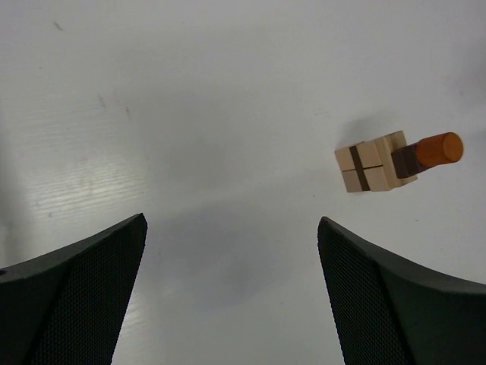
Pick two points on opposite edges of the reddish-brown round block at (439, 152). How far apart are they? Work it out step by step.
Actual size ≈ 2.8 cm
Edge pixels: (436, 135), (442, 164)
Apparent size = √((442 - 436)² + (164 - 135)²) = 30 px
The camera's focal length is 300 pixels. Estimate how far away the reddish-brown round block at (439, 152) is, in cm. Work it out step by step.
Distance from the camera = focal length · actual size / apparent size = 300 · 2.8 / 30 = 28.0 cm
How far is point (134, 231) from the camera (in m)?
0.134
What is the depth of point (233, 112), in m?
0.366
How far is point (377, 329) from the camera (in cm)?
8.1
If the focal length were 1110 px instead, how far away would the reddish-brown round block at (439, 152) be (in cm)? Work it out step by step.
Distance from the camera = focal length · actual size / apparent size = 1110 · 2.8 / 30 = 103.6 cm
